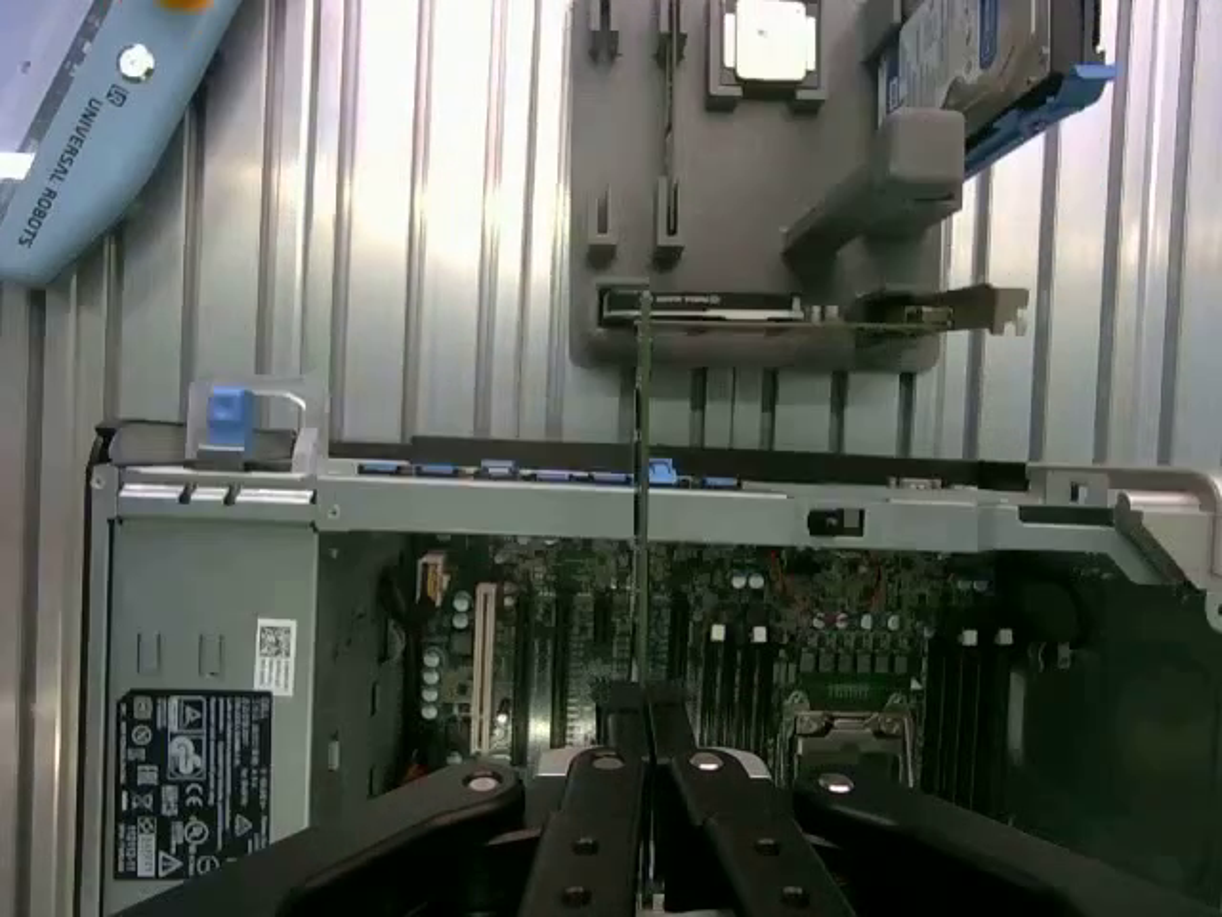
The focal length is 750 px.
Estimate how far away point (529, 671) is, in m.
0.398
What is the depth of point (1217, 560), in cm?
26.3
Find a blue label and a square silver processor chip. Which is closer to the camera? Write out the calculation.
Blue label: at (990, 48), depth ≈ 30.3 cm
Square silver processor chip: at (770, 39), depth ≈ 39.7 cm
Depths: 30.3 < 39.7
Closer: blue label
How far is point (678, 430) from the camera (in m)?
0.420
